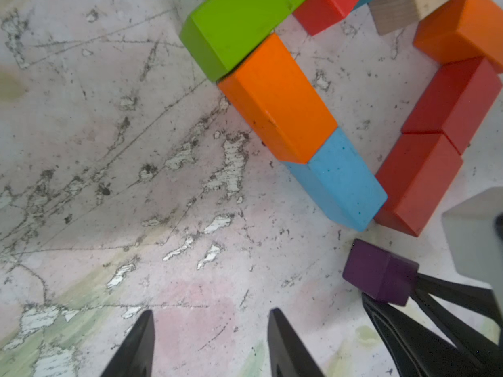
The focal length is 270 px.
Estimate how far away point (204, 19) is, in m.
0.12
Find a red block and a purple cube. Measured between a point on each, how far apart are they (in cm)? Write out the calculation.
Red block: pixel (457, 98), depth ≈ 17.7 cm
Purple cube: pixel (382, 273), depth ≈ 17.6 cm
Gap in the image plane ≈ 11.7 cm
Depth gap = 17.7 - 17.6 = 0.1 cm
Straight-line distance = √(gap in the image plane² + depth gap²) = √(11.7² + 0.1²) = 11.7 cm
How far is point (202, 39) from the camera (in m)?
0.13
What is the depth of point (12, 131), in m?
0.13
